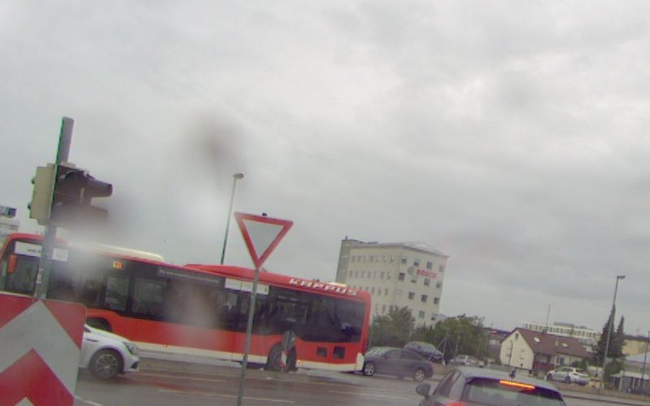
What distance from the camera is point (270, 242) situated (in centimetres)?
1165

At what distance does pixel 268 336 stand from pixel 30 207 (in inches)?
705

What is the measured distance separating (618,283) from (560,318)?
1844 inches

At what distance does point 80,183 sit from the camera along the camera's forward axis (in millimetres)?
8808

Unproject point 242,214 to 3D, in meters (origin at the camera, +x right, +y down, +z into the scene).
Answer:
(-1.11, 0.19, 11.67)

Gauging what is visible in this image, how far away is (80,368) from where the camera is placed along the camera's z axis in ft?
15.0

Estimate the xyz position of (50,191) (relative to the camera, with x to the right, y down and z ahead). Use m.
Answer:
(-2.82, -0.07, 9.15)

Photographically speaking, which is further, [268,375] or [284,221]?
[268,375]

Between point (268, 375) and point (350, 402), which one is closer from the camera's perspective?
point (350, 402)

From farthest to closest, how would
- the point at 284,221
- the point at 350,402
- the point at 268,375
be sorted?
the point at 268,375 → the point at 350,402 → the point at 284,221

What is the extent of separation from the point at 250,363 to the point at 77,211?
18.0 m

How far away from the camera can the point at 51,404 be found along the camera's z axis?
445cm

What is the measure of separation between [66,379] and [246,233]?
7141mm

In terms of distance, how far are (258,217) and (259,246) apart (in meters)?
0.39

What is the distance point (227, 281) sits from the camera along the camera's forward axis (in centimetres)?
2598

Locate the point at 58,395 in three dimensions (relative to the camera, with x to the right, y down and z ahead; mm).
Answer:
(-1406, 1001, 4475)

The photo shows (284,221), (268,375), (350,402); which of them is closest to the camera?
(284,221)

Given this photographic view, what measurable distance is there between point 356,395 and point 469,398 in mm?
14614

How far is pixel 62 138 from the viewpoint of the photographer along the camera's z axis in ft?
29.5

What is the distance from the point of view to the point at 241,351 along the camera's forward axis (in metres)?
26.0

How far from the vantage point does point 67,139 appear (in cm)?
901

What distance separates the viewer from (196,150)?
1155cm
